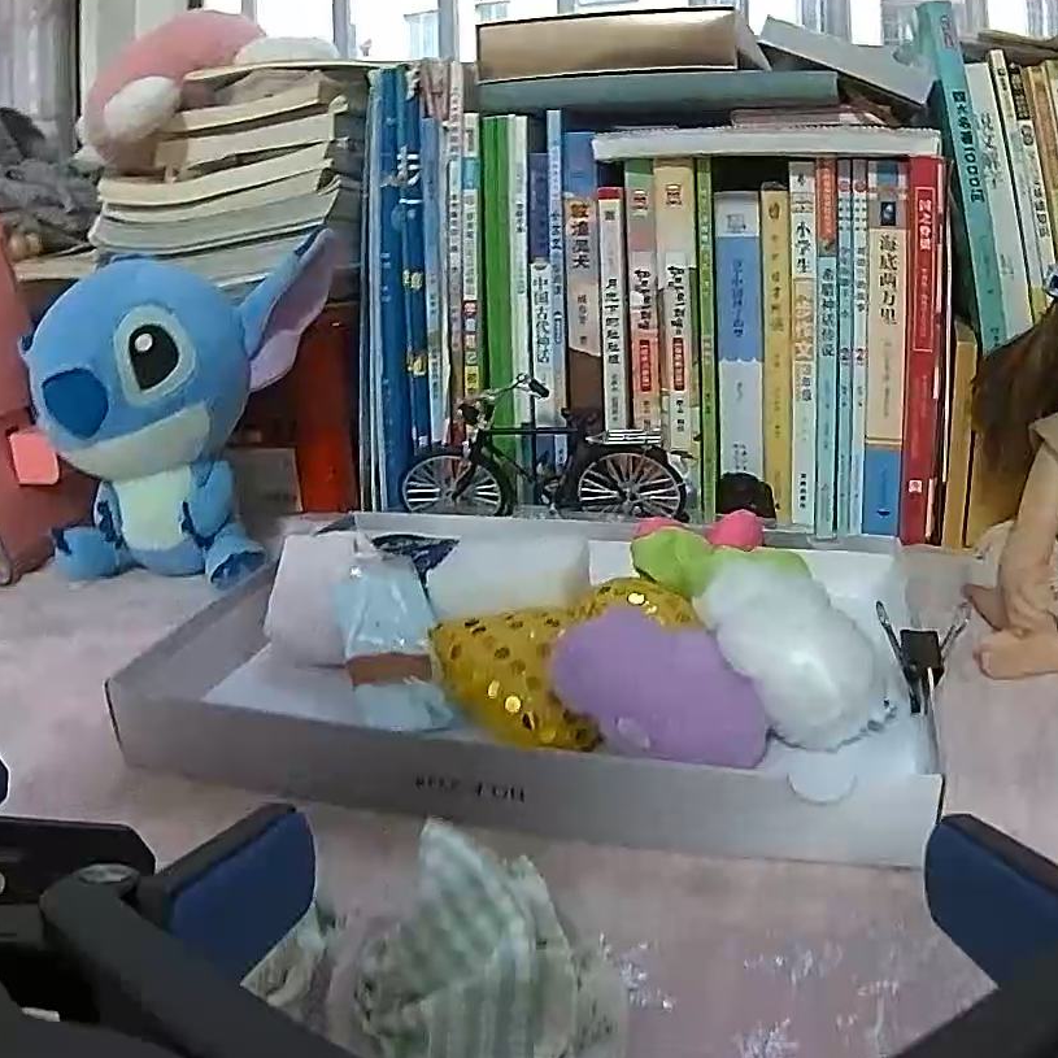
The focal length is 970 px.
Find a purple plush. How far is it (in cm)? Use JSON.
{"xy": [661, 684], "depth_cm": 31.5}
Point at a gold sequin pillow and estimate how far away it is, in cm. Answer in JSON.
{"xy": [509, 665], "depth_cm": 34.7}
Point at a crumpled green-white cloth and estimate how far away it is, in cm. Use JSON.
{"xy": [470, 957], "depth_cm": 19.3}
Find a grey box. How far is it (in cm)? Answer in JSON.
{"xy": [509, 788], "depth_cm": 30.2}
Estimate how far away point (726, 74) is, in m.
0.506
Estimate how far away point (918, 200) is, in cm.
48.5
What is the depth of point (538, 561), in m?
0.419
